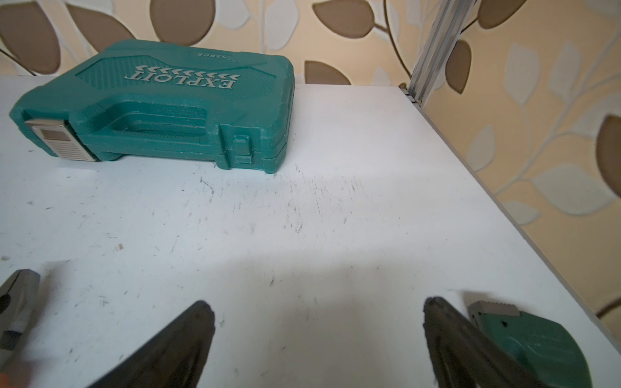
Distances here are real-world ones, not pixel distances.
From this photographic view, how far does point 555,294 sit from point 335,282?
0.198m

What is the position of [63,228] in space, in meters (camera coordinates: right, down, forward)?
(-0.211, 0.030, 0.182)

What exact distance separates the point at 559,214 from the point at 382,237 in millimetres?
242

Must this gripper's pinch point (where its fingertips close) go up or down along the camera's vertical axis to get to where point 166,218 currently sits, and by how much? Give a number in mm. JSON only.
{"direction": "up", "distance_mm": 27}

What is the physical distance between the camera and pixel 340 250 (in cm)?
19.7

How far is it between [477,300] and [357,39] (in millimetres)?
411

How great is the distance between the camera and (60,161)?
0.748 feet

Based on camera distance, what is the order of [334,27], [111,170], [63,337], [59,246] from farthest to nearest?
[334,27] > [111,170] > [59,246] > [63,337]

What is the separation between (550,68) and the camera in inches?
10.57

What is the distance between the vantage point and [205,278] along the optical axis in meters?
0.169

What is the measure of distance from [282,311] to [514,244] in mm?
239

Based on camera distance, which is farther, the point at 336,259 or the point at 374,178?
the point at 374,178

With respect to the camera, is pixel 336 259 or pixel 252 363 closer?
pixel 252 363

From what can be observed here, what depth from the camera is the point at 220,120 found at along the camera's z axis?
0.687 feet

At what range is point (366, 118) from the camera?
0.353 meters

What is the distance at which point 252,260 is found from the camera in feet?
0.597

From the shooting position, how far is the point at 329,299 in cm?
16.9

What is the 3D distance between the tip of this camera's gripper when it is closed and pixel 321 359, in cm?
7.3

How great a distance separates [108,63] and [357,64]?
1.252ft

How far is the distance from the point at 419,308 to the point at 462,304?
0.038 m

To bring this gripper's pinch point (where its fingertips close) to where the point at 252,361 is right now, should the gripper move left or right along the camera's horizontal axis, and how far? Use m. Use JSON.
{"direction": "left", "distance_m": 0.046}

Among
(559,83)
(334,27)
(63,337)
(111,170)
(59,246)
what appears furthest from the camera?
(334,27)

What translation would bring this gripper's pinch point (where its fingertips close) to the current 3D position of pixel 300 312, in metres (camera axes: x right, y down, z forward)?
(-0.016, 0.033, 0.066)

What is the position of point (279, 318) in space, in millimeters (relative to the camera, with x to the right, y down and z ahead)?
(-26, 86, 157)

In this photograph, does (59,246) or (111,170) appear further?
(111,170)

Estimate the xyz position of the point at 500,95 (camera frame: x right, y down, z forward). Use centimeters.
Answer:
(28.0, -13.4, 32.9)

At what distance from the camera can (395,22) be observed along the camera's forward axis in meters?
0.390
